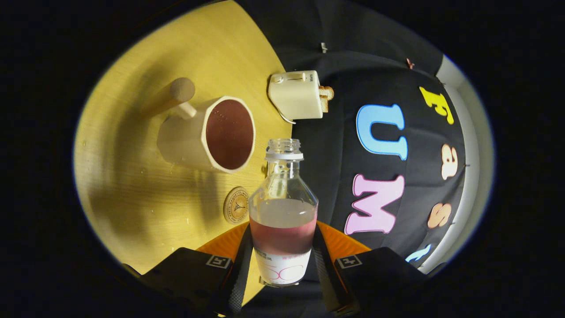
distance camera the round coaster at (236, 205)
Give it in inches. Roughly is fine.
approximately 10 in
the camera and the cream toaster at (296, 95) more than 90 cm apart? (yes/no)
no
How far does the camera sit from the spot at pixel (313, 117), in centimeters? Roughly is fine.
approximately 51 cm
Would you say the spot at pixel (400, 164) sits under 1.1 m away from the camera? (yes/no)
yes
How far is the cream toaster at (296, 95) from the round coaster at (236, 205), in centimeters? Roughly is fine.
approximately 36 cm
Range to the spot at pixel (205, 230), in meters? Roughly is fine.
approximately 0.18 m
